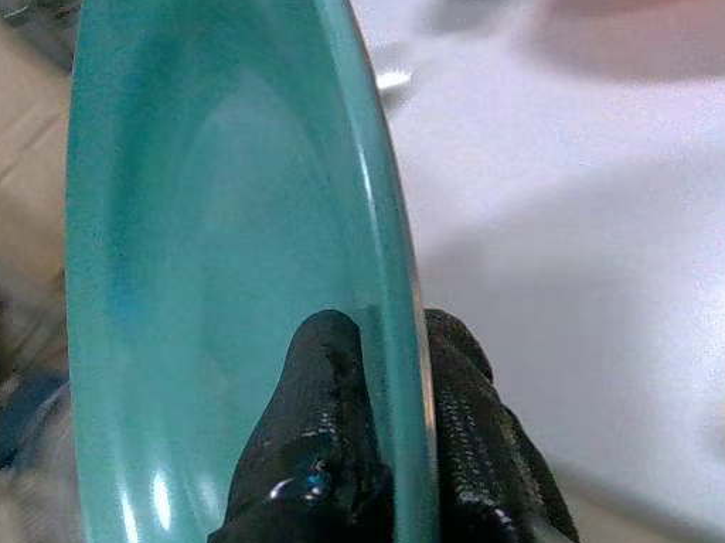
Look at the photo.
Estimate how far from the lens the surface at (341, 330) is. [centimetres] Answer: Approx. 8.5 cm
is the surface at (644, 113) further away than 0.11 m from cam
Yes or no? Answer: Yes
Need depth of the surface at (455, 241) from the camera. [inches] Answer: Approx. 10.9 in
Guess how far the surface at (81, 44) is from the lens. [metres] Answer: Approx. 0.159 m
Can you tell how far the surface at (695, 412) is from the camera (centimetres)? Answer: Approx. 17.7 cm
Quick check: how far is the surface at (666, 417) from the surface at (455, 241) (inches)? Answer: Approx. 4.9 in
